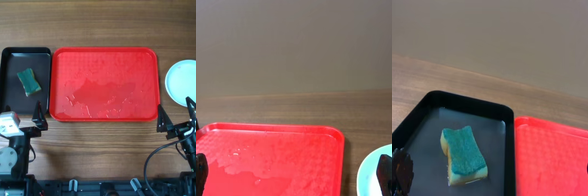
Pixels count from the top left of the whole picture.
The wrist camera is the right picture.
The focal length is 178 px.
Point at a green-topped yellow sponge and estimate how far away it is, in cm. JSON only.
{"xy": [464, 155], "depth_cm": 26.6}
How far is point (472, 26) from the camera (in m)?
0.539
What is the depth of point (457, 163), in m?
0.253
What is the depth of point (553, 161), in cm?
33.5
